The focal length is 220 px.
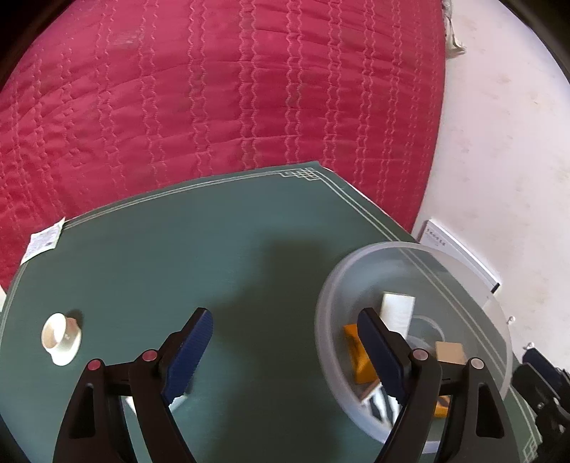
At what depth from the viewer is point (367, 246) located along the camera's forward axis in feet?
0.726

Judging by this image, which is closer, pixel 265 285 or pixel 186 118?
pixel 265 285

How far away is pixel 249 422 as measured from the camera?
4.87 inches

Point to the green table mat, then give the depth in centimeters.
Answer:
[214,267], 24.3 centimeters

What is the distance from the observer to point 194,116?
348 mm

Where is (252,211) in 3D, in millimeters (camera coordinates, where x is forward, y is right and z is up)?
(333, -53, 59)

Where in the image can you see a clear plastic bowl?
(322, 303)

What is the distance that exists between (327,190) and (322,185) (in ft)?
0.071

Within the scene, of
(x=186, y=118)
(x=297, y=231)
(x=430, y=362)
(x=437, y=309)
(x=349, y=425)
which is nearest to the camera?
(x=430, y=362)

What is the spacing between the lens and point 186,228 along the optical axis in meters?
0.298

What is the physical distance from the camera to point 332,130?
466mm

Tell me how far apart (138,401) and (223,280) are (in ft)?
0.614

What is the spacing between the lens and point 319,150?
48.8 cm

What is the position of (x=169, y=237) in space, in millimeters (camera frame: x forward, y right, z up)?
(282, -167, 18)

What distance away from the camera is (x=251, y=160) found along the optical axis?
0.450 meters

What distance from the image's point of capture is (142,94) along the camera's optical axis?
272 millimetres

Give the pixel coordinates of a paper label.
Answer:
(43, 242)

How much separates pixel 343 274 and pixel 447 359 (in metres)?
0.128

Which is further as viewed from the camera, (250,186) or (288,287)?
(250,186)

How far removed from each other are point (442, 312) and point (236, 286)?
0.232m
